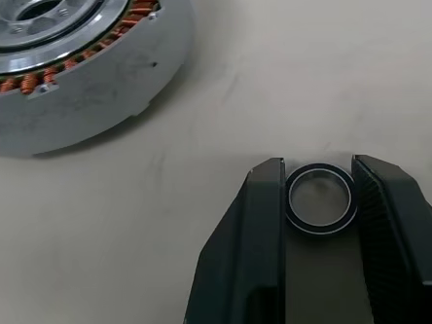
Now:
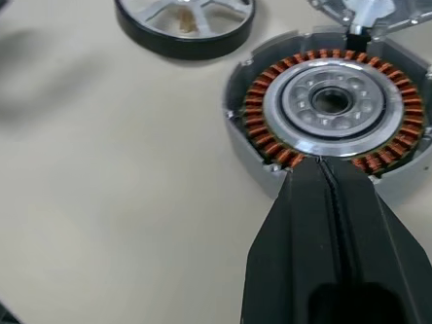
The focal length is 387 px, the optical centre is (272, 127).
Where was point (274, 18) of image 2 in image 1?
out of view
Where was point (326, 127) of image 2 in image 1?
[19, 36]
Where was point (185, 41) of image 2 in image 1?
out of view
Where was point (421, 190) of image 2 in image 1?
[176, 99]
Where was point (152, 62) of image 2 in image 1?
out of view
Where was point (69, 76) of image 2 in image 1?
out of view
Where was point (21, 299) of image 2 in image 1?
out of view
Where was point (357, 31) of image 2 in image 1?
out of view
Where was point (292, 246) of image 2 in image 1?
on the gripper
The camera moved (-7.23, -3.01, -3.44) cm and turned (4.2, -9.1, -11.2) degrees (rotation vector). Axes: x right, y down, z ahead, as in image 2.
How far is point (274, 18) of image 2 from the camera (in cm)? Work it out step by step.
Match in image 1: out of view, so can't triangulate
Depth ≈ 25.3 cm
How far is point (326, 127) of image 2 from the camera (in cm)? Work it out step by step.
Match in image 1: (19, 36)
Lens distortion: small
Corrected for the turn = (19, 36) rotated by (-4.2, 9.1, 11.2) degrees = (119, 34)
Shift in x = 119 − 326 = -207 px
Pixels from centre = 119 − 272 = -153 px
Depth = (focal length × move right − pixels from centre × move ahead) ÷ shift = (387 × (-7.23) − (-153) × (-3.44)) ÷ (-207) = (-2798.01 − 526.32) ÷ (-207) = -3324.33 ÷ (-207) = 16.1 cm
